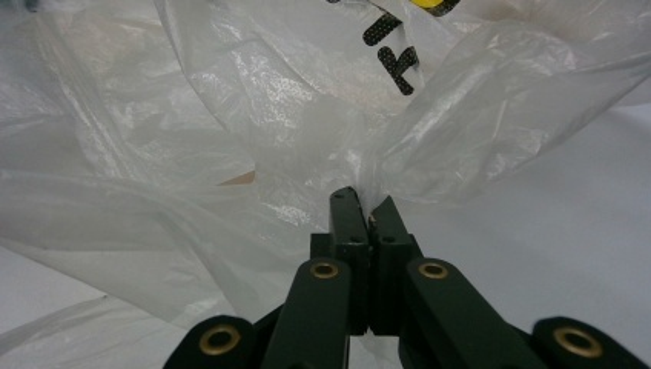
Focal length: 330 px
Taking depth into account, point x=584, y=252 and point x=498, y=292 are 6 centimetres apart.
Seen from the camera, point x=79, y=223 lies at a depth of 20 centimetres.
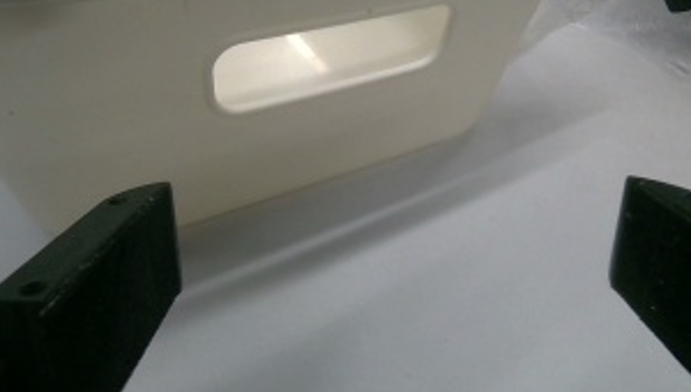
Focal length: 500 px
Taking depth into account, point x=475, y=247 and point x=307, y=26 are 10 centimetres apart.
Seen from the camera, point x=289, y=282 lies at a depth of 16 centimetres.
